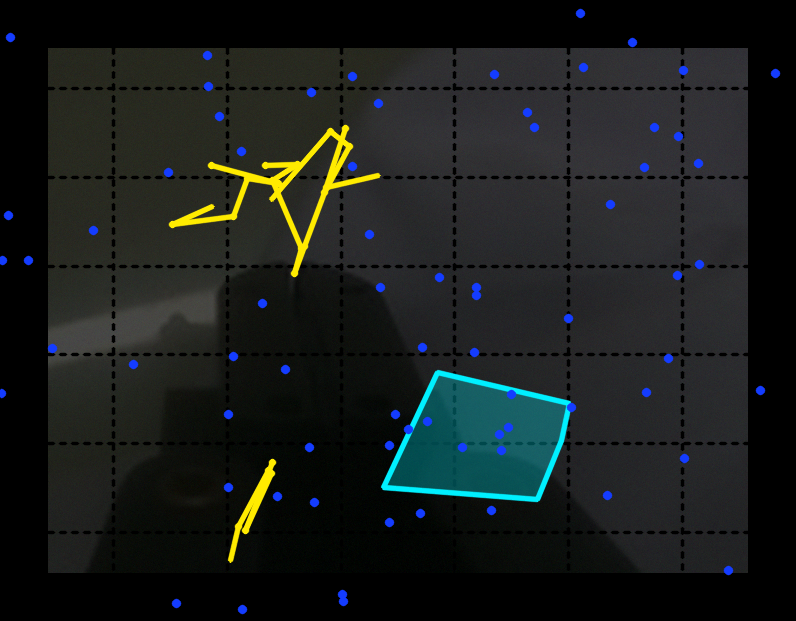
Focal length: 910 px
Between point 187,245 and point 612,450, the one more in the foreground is point 612,450.
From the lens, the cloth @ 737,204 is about 10 centimetres away.
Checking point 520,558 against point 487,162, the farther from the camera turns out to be point 487,162.
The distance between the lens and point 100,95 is 12 centimetres.
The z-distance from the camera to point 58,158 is 12 centimetres.
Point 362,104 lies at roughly 12 centimetres from the camera.
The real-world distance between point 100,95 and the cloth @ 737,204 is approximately 8 centimetres.
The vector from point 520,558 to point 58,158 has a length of 8 centimetres.
